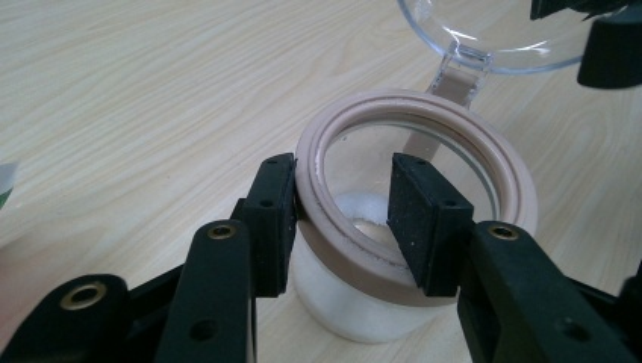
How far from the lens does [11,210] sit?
0.617 feet

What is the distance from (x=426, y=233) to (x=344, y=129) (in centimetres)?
5.1

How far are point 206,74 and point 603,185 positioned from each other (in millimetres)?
309

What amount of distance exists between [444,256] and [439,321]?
0.11m

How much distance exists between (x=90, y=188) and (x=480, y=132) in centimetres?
21.7

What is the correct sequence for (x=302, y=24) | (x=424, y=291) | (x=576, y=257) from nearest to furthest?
(x=424, y=291) < (x=576, y=257) < (x=302, y=24)

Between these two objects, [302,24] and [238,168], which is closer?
[238,168]

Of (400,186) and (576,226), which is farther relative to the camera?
(576,226)

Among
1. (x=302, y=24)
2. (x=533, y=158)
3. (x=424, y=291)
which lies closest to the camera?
(x=424, y=291)

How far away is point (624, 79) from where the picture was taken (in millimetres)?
94

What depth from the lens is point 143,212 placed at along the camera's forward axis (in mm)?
194

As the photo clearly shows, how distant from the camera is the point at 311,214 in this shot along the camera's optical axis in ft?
0.29

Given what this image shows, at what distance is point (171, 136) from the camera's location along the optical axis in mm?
228

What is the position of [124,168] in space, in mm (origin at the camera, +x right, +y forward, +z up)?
(-126, 210, 9)

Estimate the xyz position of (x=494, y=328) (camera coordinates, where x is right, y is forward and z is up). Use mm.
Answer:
(35, 65, -30)

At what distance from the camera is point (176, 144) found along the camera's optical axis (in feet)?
0.73

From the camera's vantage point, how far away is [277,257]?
0.258ft

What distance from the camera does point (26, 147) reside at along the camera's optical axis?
8.41 inches

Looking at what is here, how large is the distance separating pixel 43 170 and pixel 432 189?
0.777 feet

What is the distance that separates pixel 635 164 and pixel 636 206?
0.04m

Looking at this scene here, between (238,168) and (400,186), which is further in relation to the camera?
(238,168)

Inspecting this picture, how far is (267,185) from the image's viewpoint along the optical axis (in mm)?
87

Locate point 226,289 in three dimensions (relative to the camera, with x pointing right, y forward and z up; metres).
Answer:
(-0.016, 0.057, -0.019)
